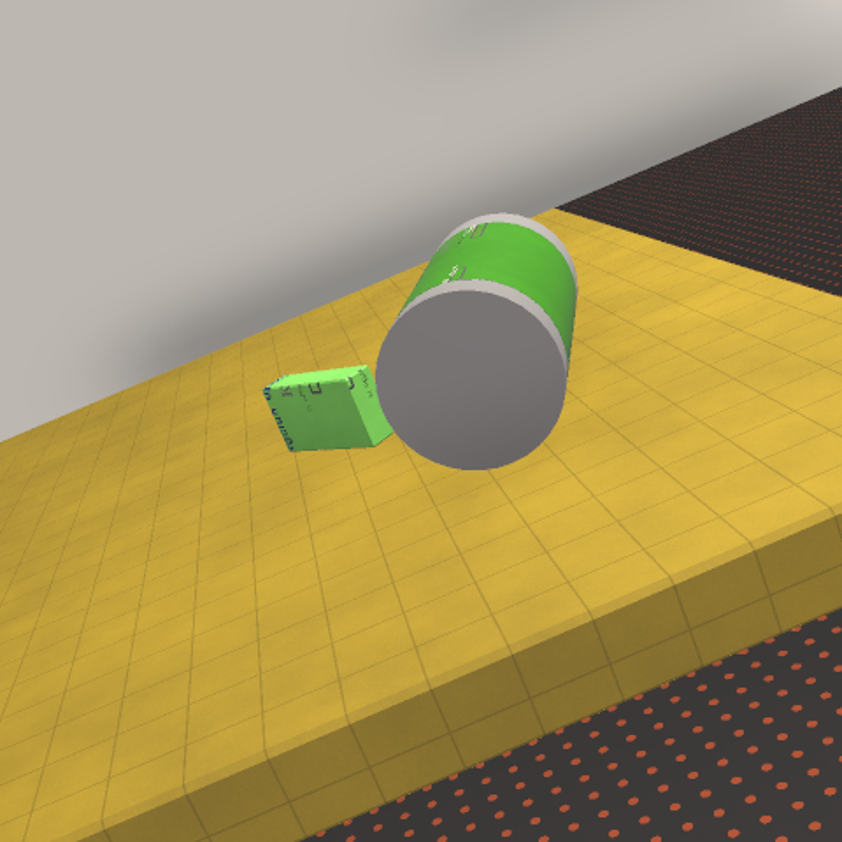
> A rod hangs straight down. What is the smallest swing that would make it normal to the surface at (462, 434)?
90°
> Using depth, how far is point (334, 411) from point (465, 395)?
10.5 centimeters
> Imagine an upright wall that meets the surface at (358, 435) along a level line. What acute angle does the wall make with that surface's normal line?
89°
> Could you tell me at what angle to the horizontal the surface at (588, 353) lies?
0°
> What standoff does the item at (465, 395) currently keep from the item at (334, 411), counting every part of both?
2.3 centimeters
